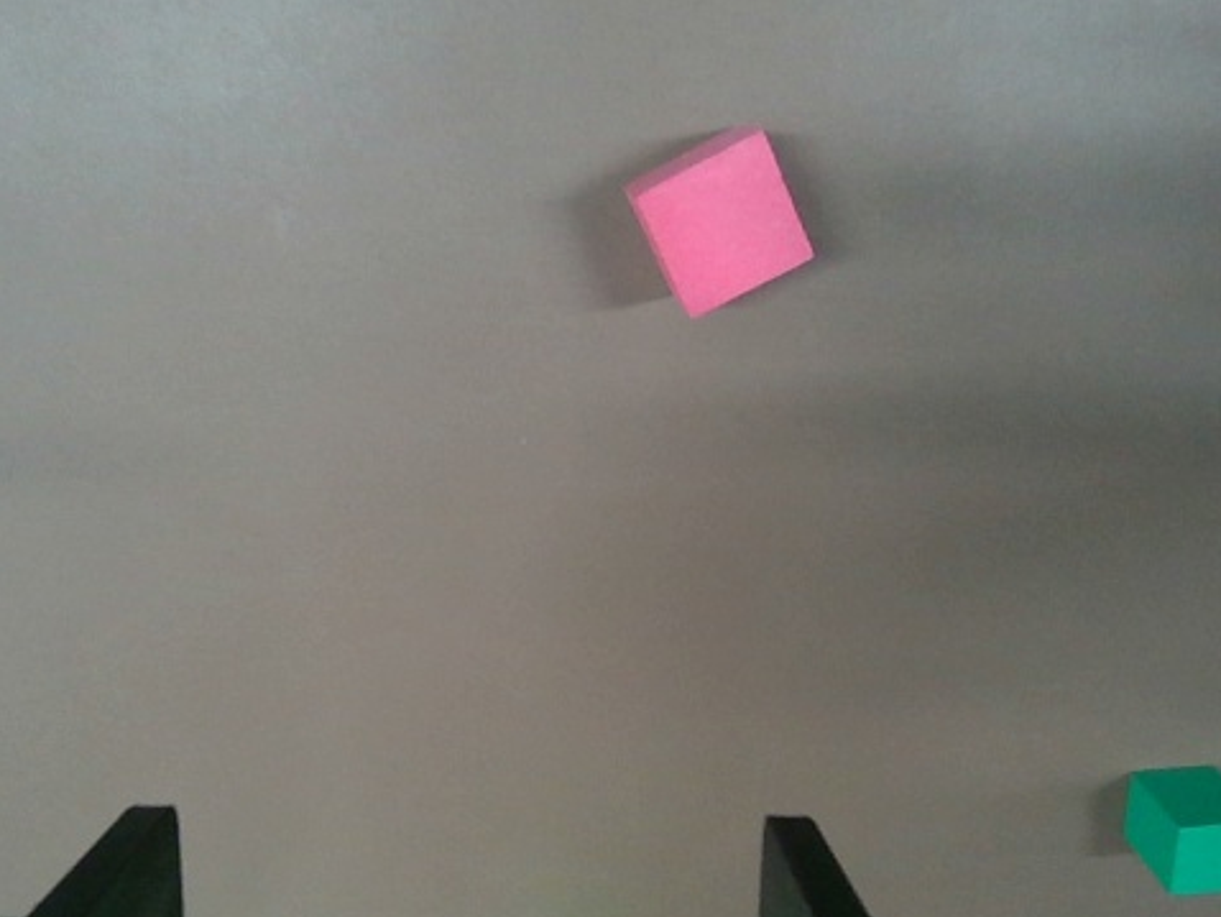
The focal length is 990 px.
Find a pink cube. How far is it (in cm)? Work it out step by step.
Pixel: (716, 210)
Edge pixels: (690, 152), (757, 287)
Apparent span = √((757 - 690)² + (287 - 152)²) = 151 px
Actual span ≈ 6.5 cm
Depth = focal length · actual span / apparent span = 990 · 6.5 / 151 = 42.6 cm
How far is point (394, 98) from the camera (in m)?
0.464
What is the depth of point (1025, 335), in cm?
50.0
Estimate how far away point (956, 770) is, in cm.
59.7
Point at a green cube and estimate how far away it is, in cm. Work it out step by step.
Pixel: (1199, 831)
Edge pixels: (1196, 767), (1196, 892)
Apparent span = 892 - 767 = 125 px
Actual span ≈ 7.1 cm
Depth = focal length · actual span / apparent span = 990 · 7.1 / 125 = 56.2 cm
